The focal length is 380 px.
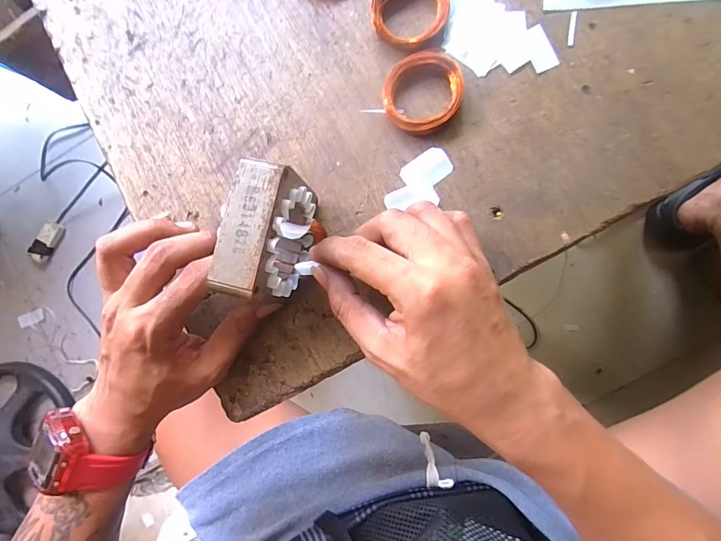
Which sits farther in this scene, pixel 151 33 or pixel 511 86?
pixel 151 33

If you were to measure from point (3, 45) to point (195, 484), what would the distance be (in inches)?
23.27

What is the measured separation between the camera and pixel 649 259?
0.691m

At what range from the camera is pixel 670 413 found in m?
0.346

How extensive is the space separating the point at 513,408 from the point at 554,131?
0.581ft

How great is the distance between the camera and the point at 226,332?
24.6 centimetres

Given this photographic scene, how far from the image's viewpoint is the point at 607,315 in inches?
27.39

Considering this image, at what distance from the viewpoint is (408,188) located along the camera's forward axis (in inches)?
10.21

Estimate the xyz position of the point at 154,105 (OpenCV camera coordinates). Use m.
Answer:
(-0.158, -0.126, 0.291)

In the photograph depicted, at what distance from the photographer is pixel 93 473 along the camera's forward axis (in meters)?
0.244

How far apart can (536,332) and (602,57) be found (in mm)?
545

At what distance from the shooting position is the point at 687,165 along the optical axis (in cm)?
23.7

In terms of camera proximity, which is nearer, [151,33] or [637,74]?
[637,74]

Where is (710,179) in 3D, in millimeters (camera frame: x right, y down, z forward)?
(574, -150, 624)

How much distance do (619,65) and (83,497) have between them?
1.471ft

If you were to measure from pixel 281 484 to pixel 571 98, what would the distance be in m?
0.424

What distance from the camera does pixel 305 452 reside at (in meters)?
0.412

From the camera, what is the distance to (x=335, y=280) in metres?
0.225

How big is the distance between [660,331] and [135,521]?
1.084m

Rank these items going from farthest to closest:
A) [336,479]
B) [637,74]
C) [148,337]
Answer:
1. [336,479]
2. [637,74]
3. [148,337]

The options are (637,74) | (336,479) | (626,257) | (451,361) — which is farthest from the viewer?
(626,257)

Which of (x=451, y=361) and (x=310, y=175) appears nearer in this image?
(x=451, y=361)

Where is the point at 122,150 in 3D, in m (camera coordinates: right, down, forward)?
(-0.183, -0.092, 0.293)
